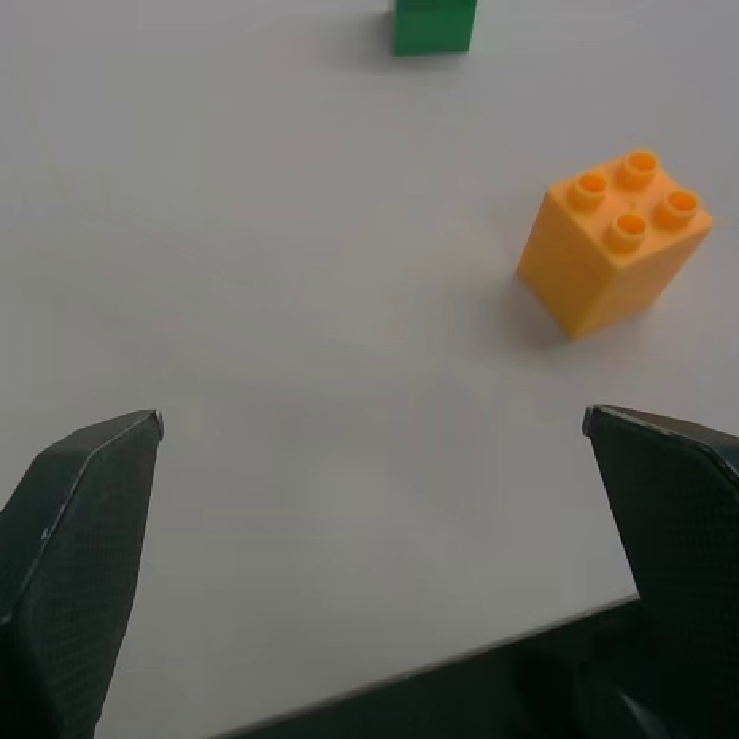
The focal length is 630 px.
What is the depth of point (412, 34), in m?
0.237
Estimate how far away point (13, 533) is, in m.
0.062
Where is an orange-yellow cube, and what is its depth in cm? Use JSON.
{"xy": [617, 229], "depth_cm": 15.8}
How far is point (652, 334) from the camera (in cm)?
18.1
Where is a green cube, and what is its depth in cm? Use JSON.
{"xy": [429, 27], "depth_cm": 23.5}
